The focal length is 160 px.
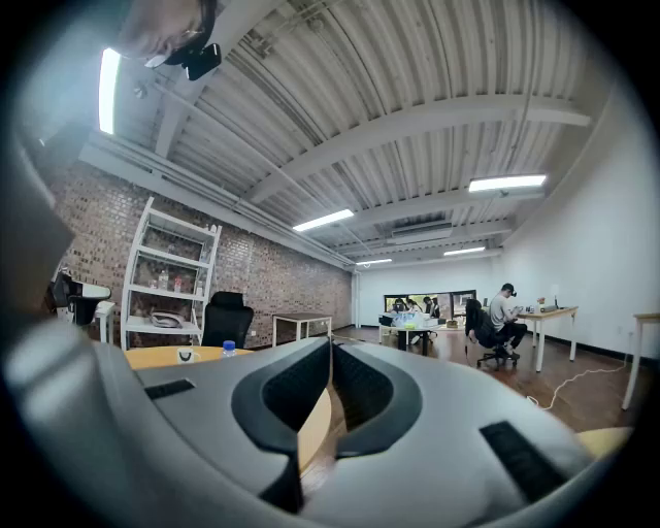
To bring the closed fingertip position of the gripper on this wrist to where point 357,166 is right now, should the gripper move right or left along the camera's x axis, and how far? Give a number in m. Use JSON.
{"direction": "right", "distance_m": 0.341}

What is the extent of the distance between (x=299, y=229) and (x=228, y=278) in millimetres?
1425

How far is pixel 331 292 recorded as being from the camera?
15.255ft

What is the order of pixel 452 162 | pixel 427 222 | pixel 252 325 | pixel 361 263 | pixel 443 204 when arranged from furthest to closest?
1. pixel 361 263
2. pixel 427 222
3. pixel 252 325
4. pixel 443 204
5. pixel 452 162

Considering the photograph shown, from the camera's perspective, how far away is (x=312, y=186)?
2.30m

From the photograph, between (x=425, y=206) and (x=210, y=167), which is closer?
(x=210, y=167)

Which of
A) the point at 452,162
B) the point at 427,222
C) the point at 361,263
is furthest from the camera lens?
the point at 361,263

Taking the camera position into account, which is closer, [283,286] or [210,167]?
[210,167]

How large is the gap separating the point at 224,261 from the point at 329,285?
300.0cm

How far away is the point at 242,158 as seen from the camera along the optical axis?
1.68 meters

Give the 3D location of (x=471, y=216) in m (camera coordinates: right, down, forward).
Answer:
(3.000, -0.978, 2.629)

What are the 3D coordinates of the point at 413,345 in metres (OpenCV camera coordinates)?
(1.704, 1.788, 2.850)

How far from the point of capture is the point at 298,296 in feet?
11.50

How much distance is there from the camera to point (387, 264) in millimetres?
4802

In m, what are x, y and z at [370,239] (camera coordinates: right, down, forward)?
(1.055, -0.597, 4.191)

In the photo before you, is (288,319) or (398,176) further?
(288,319)

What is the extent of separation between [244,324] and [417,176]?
2.77m

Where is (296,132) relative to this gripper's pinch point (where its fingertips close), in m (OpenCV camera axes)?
(-0.386, -1.468, 1.297)

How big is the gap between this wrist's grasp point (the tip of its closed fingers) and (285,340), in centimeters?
342.0

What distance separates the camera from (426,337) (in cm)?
185.3

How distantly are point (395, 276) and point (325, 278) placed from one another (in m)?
2.26

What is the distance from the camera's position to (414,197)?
93.92 inches

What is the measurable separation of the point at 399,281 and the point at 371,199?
3122mm

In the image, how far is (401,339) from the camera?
1.94 meters

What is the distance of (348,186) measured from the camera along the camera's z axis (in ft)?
7.46

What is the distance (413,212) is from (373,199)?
0.70m

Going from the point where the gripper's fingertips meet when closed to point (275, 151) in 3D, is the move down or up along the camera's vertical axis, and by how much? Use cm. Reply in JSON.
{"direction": "up", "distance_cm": 142.1}
